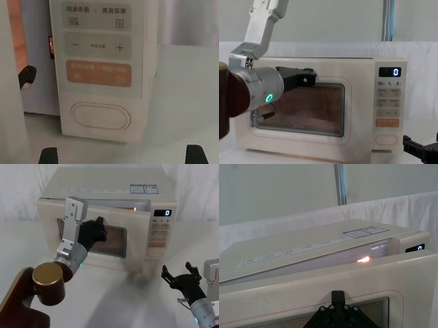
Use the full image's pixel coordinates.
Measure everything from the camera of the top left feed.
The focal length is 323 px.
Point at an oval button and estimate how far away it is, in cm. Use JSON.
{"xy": [101, 116], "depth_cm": 30.5}
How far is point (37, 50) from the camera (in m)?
0.295
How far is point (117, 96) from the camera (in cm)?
29.3
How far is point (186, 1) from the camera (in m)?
0.611
